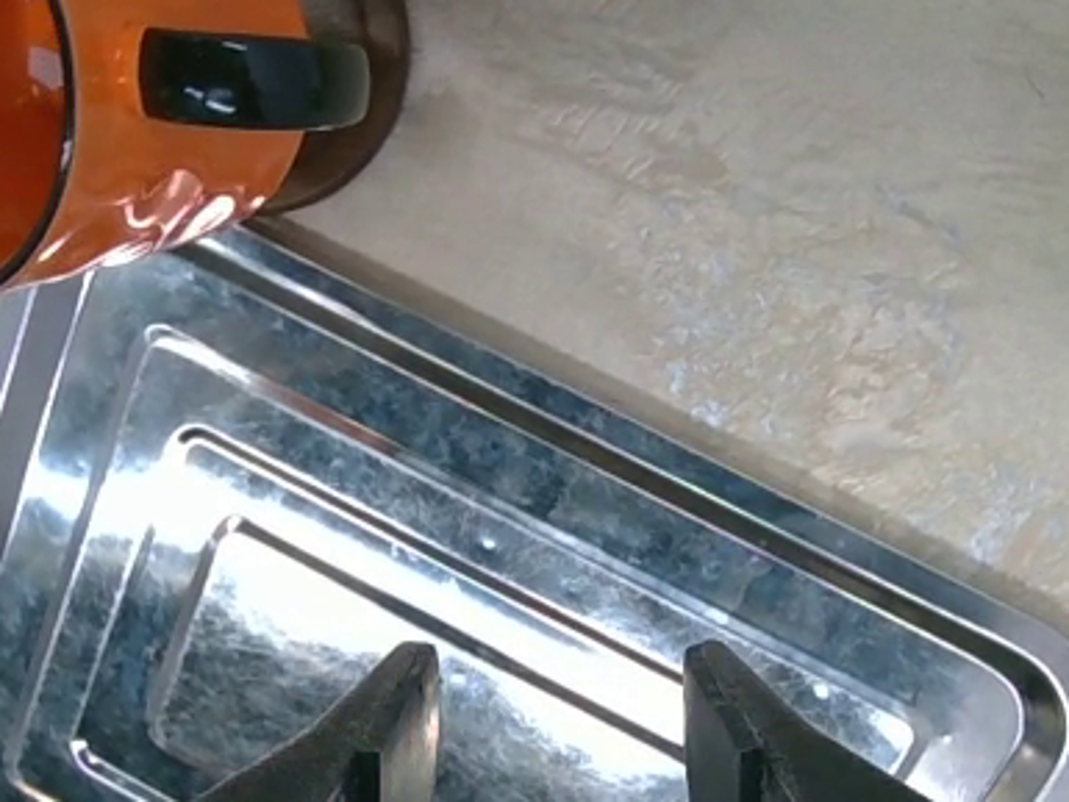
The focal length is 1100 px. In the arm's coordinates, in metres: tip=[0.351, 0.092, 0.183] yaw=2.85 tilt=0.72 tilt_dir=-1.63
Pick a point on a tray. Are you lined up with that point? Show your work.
Tray: at (237, 475)
Spot straight below the gripper: (681, 489)
Gap right in the image ≈ -0.139 m
Gap up in the image ≈ 0.000 m
Image right, in the arm's axes = (cos(yaw), sin(yaw)) = (cos(2.85), sin(2.85)) = (-0.958, 0.287)
Image up, in the arm's axes = (-sin(yaw), cos(yaw)) = (-0.287, -0.958)
Move = gap right × image right + gap up × image up = -0.139 × (-0.958, 0.287) + 0.000 × (-0.287, -0.958) = (0.133, -0.040) m
New position = tip + move = (0.351, 0.092) + (0.133, -0.040) = (0.484, 0.052) m
Distance to move = √(0.133² + (-0.040)²) = 0.139 m
Lined up (within 0.02 m)? 0.139 ≥ 0.02, so no
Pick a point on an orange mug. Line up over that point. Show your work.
Orange mug: at (84, 84)
Spot straight below the gripper: (681, 489)
Gap right in the image ≈ -0.085 m
Gap up in the image ≈ 0.085 m
Image right, in the arm's axes = (cos(yaw), sin(yaw)) = (cos(2.85), sin(2.85)) = (-0.958, 0.287)
Image up, in the arm's axes = (-sin(yaw), cos(yaw)) = (-0.287, -0.958)
Move = gap right × image right + gap up × image up = -0.085 × (-0.958, 0.287) + 0.085 × (-0.287, -0.958) = (0.057, -0.106) m
New position = tip + move = (0.351, 0.092) + (0.057, -0.106) = (0.408, -0.014) m
Distance to move = √(0.057² + (-0.106)²) = 0.120 m
Already lined up (within 0.02 m)? 0.120 ≥ 0.02, so no
